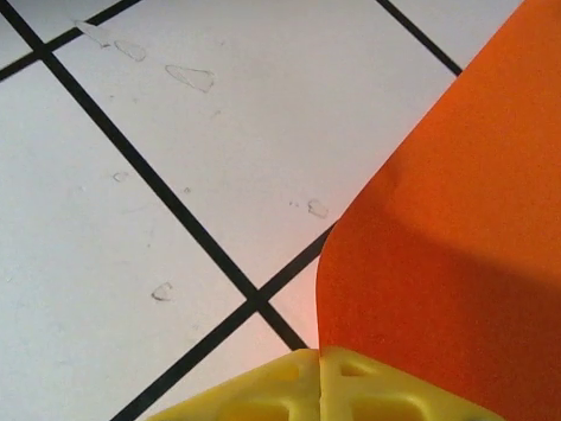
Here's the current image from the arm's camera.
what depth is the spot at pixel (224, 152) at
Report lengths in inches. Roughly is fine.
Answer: That's 5 in.
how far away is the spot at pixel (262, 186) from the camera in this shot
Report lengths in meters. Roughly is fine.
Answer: Roughly 0.14 m.
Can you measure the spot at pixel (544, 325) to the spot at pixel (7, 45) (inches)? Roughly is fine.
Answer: The distance is about 7 in.
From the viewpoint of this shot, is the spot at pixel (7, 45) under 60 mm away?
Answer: No.
